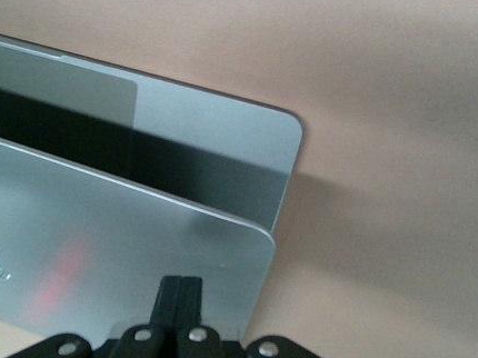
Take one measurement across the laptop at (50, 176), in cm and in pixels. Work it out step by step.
Actual size ≈ 13.8 cm
Edge pixels: (11, 323), (82, 56)
Apparent size = sqrt((82 - 11)^2 + (323 - 56)^2) = 276 px
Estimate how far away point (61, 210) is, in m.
0.171
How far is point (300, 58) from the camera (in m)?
0.197
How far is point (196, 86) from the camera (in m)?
0.212
